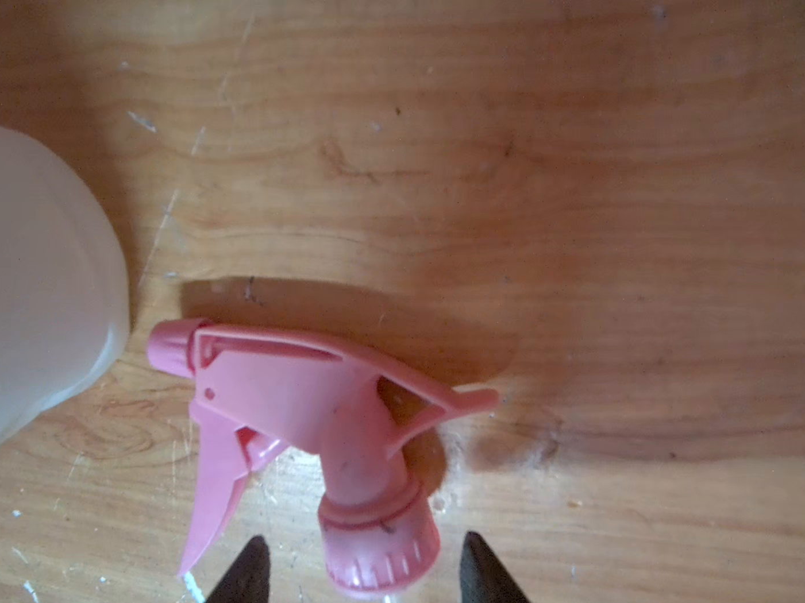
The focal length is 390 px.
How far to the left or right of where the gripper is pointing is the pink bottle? 2.2 cm to the left
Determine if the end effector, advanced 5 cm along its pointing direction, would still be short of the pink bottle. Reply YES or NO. NO
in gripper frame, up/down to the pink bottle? 3.2 cm up
